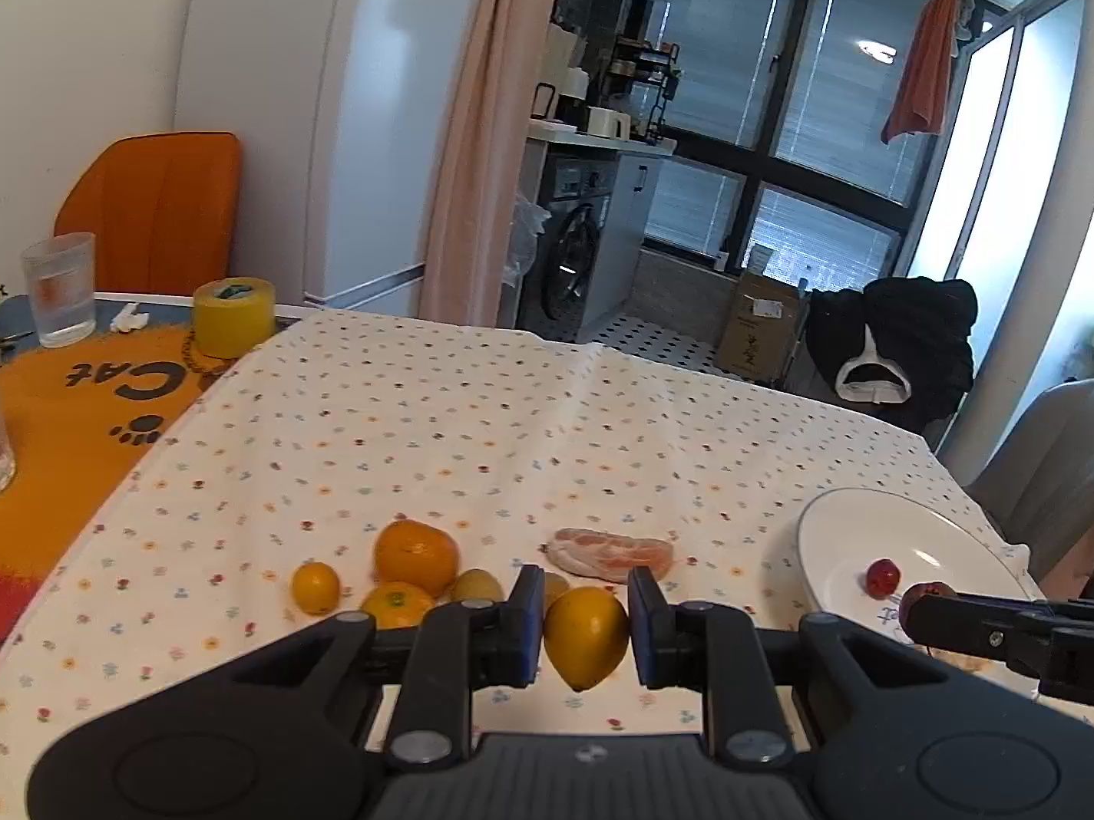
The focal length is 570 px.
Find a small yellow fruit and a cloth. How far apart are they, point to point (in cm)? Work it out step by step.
Small yellow fruit: pixel (588, 622), depth ~ 13.0 cm
Cloth: pixel (921, 96), depth ~ 151.6 cm
Difference across the image ~ 176.4 cm
Depth difference = 151.6 - 13.0 = 138.6 cm
Total distance = sqrt(difference across the image**2 + depth difference**2) = sqrt(176.4**2 + 138.6**2) = 224.3 cm
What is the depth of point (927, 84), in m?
1.48
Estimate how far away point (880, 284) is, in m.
1.22
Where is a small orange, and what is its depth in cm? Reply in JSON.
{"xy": [413, 553], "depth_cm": 25.8}
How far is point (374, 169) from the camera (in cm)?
90.2
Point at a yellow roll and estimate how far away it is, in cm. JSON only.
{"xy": [234, 311], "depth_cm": 41.1}
